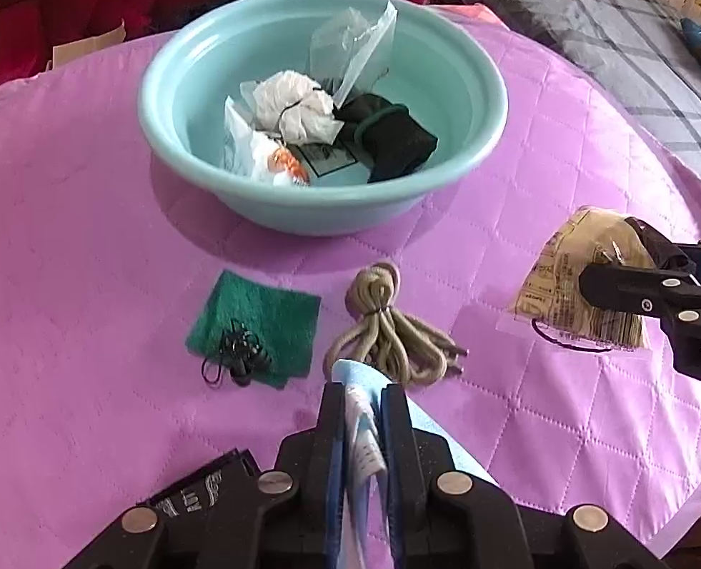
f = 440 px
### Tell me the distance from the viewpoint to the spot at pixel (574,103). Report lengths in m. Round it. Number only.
0.43

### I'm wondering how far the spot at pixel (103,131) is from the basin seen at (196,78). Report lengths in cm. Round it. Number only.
12

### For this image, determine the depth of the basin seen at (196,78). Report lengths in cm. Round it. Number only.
32

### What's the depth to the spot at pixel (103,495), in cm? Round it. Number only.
23

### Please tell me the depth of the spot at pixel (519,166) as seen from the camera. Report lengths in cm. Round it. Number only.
38

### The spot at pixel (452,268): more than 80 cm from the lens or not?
No.

